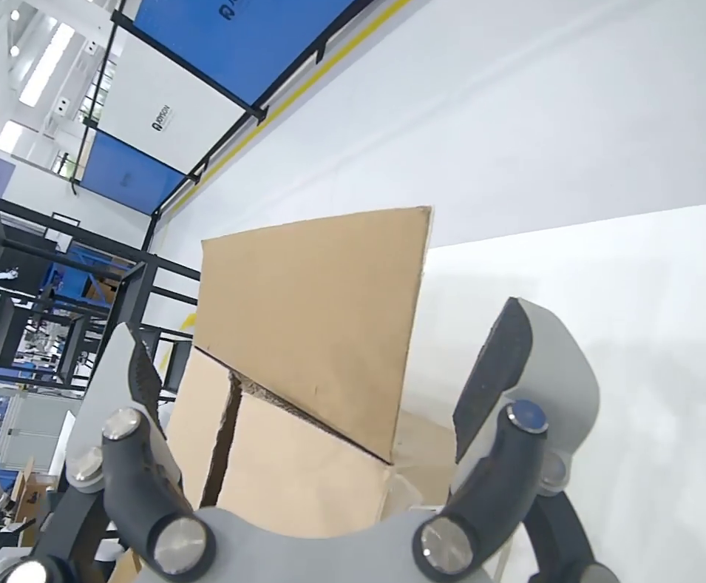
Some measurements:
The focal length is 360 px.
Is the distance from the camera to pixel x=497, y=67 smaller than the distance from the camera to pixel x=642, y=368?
No
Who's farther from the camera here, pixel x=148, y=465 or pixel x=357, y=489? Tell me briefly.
Looks like pixel x=357, y=489.
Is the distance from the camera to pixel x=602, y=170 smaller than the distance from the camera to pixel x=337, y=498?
No
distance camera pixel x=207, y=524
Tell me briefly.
Depth: 2.4 inches.
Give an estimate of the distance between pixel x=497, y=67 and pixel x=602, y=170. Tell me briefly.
About 24.9 inches.
